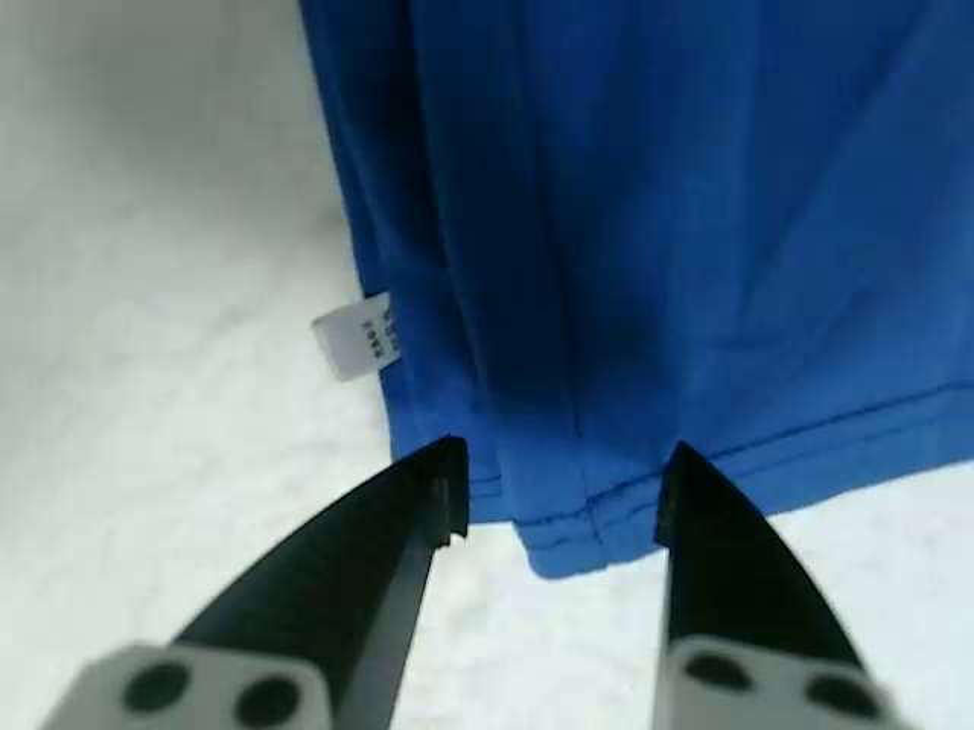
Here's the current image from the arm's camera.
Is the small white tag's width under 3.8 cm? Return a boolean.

True

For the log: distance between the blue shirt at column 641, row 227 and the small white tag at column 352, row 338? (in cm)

6.3 cm

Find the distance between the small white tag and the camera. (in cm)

14.4 cm

